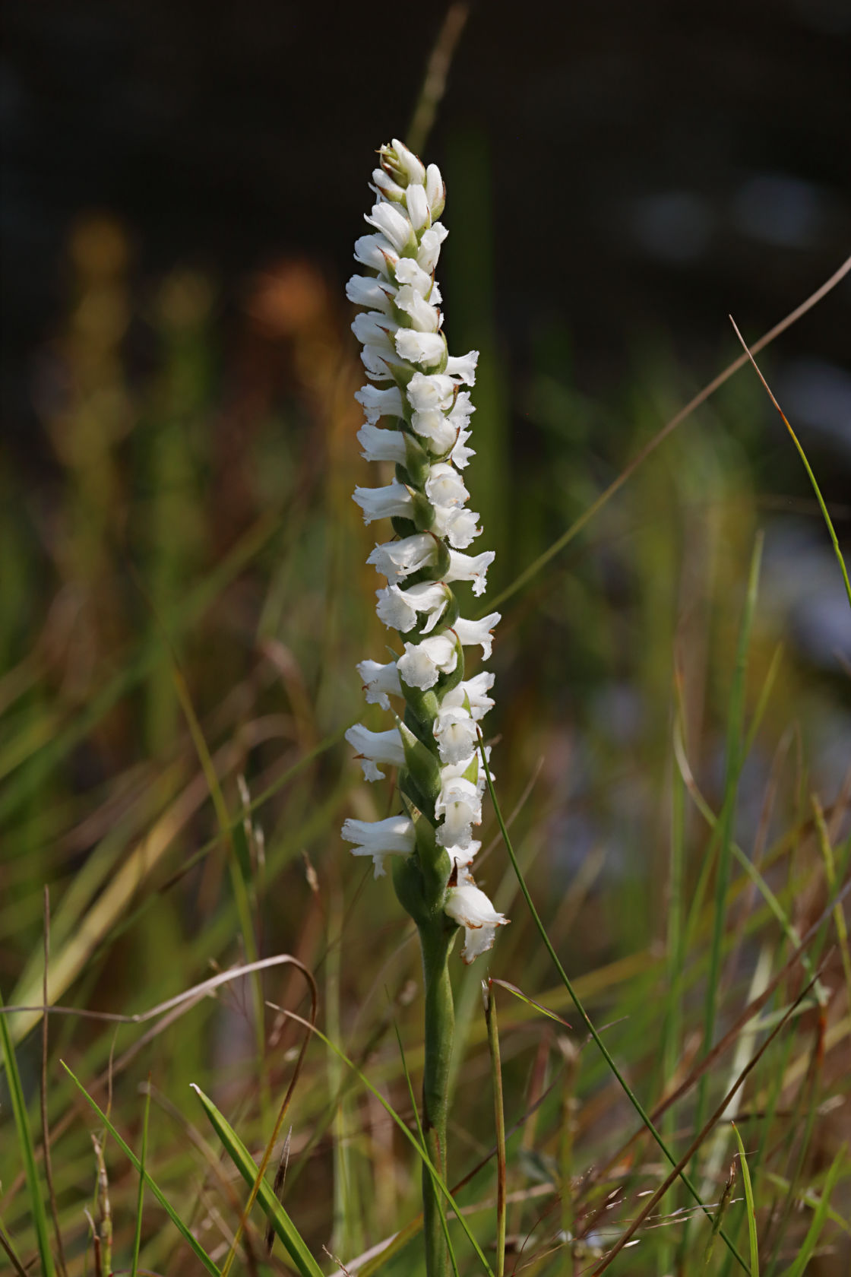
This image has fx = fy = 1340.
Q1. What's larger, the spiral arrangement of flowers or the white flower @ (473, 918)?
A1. spiral arrangement of flowers

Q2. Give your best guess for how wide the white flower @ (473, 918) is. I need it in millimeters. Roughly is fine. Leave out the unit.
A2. 6

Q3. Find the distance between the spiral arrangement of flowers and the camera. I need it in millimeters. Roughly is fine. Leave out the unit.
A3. 189

